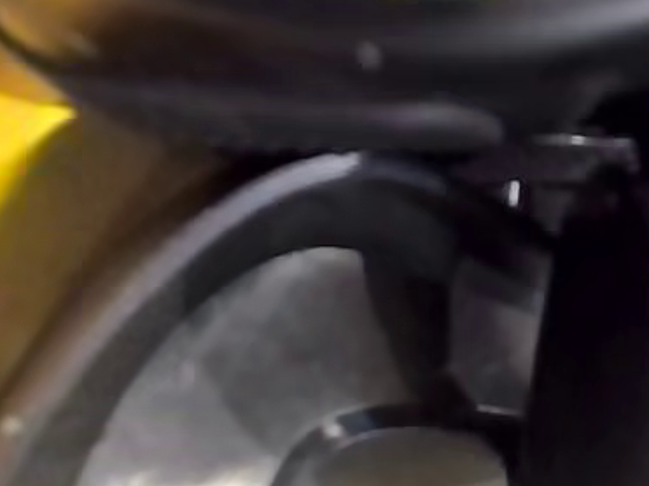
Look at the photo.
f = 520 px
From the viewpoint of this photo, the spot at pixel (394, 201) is 3 inches away.
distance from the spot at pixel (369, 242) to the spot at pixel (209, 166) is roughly 1 inch
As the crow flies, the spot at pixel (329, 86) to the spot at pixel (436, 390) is 2 inches.
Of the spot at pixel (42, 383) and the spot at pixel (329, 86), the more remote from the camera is the spot at pixel (42, 383).
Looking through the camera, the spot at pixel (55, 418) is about 3 inches away.
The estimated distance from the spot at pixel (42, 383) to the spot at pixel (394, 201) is 2 inches.
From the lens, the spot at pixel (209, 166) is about 3 inches away.
